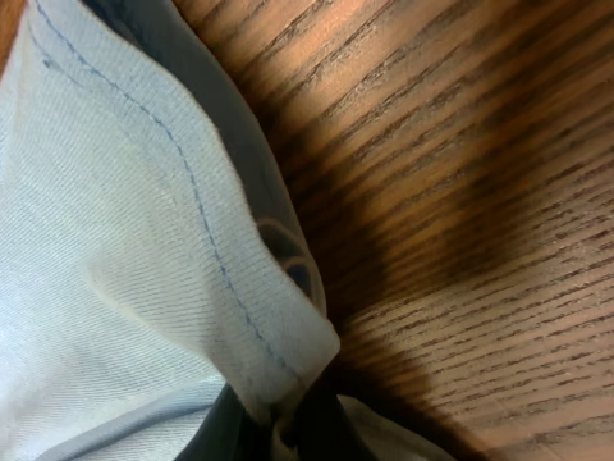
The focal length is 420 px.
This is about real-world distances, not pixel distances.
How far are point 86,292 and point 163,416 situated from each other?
0.148ft

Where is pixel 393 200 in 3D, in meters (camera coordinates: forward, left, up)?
(0.086, -0.017, 0.006)

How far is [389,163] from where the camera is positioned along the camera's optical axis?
8.3 centimetres

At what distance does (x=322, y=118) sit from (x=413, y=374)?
66 millimetres

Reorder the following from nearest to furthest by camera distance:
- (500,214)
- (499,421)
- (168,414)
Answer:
(500,214) < (499,421) < (168,414)

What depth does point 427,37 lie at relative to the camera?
0.07m

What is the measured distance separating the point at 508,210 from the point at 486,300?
0.02 metres

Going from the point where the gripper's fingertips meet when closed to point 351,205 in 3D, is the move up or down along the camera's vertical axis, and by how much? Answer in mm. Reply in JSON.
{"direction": "up", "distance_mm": 40}

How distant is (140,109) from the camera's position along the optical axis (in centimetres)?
8.5

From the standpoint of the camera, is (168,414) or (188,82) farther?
(168,414)

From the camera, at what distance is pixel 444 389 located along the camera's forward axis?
0.10 metres

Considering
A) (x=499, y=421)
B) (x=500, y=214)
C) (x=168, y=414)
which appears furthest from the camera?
(x=168, y=414)

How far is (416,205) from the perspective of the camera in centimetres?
8.5

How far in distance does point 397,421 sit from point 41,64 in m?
0.12

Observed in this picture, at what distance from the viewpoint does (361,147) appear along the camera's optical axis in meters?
0.08

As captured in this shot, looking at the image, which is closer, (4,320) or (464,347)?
(464,347)

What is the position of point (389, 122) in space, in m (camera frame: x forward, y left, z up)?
(0.079, -0.015, 0.020)

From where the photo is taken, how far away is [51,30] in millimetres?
83

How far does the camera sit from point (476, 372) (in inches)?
3.91

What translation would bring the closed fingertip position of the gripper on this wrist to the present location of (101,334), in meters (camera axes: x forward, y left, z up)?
(0.024, 0.053, 0.004)

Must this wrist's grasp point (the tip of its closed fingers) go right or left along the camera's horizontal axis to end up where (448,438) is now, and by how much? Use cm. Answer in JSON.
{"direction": "right", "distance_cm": 4.4}

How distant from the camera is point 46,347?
0.13 m

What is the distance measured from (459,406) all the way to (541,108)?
0.07 m

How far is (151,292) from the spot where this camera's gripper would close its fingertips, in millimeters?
38

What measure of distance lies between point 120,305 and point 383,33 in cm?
9.2

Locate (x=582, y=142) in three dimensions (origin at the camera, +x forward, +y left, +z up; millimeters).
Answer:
(73, -46, 15)
